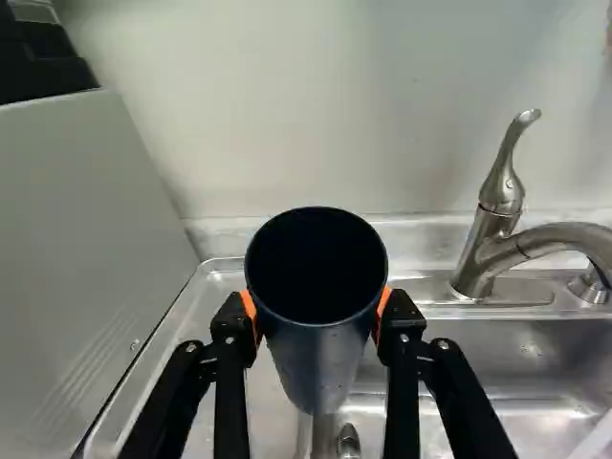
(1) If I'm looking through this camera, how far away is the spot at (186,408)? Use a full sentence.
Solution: In this image, the depth of the spot at (186,408) is roughly 10.4 cm.
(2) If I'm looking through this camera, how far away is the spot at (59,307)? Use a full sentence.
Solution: In this image, the depth of the spot at (59,307) is roughly 21.6 cm.
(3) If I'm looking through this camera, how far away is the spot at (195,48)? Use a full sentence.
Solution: In this image, the depth of the spot at (195,48) is roughly 30.5 cm.
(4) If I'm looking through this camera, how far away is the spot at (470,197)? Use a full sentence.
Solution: In this image, the depth of the spot at (470,197) is roughly 39.8 cm.
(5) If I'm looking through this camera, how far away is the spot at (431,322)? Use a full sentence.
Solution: In this image, the depth of the spot at (431,322) is roughly 35.6 cm.
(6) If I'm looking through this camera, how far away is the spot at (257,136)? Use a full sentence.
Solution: In this image, the depth of the spot at (257,136) is roughly 36.8 cm.
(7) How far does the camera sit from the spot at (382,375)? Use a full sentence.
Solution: The camera sees the spot at (382,375) at a depth of 42.0 cm.
